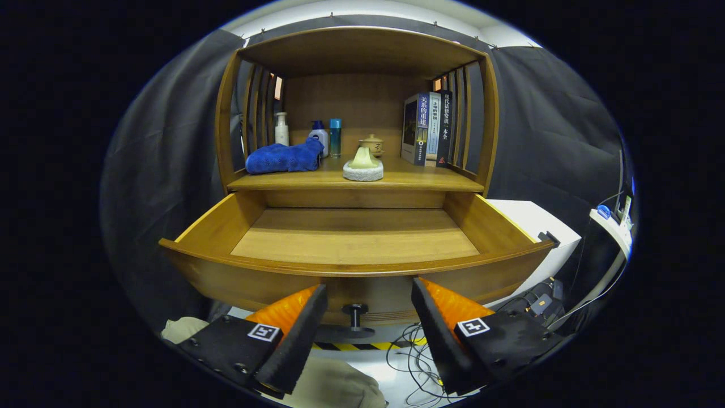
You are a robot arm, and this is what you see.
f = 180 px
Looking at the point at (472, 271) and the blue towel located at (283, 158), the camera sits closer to the point at (472, 271).
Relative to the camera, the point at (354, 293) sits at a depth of 14.1 centimeters.
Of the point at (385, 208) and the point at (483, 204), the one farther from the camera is the point at (385, 208).
